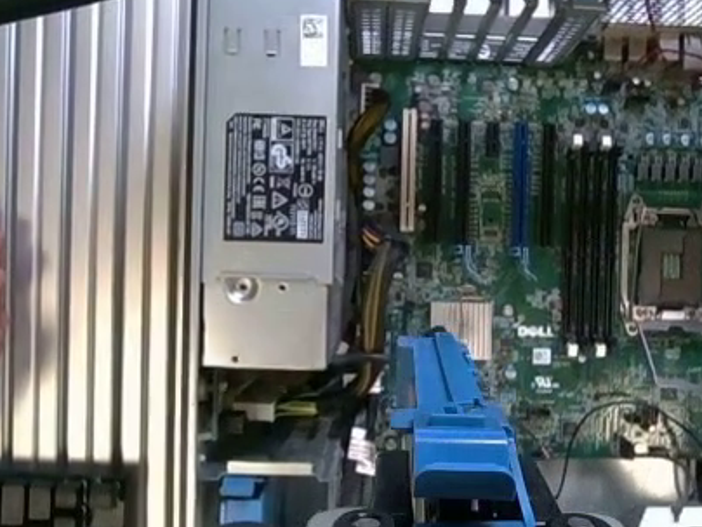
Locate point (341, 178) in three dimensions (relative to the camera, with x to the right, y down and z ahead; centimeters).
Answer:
(-0.5, -4.8, 39.1)

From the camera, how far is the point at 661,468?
1.651ft

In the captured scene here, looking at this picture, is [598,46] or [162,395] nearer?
[598,46]

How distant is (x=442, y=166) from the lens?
1.605 ft

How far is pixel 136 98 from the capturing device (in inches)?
20.77

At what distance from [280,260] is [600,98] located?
0.29 meters

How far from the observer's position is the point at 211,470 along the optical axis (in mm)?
367

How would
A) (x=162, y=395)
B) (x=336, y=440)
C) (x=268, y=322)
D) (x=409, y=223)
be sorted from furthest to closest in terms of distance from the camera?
(x=162, y=395), (x=409, y=223), (x=336, y=440), (x=268, y=322)

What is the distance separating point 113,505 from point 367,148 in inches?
12.28

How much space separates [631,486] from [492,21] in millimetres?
354

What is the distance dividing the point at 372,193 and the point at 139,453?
0.26 metres

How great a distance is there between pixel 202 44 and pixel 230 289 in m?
0.12

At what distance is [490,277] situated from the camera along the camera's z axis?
19.53 inches

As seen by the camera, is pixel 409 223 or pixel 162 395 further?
pixel 162 395

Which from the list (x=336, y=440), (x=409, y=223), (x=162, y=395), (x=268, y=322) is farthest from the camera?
(x=162, y=395)

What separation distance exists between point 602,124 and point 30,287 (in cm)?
44.2

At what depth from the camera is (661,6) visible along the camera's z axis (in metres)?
0.41

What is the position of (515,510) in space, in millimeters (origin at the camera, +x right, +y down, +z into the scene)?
(28, 43, 115)

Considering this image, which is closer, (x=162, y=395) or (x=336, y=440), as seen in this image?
(x=336, y=440)

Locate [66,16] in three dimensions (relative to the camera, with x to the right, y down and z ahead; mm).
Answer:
(-212, -184, 531)

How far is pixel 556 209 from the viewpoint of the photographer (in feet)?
1.62

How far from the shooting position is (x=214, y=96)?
353mm

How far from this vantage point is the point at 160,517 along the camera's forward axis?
1.700 ft
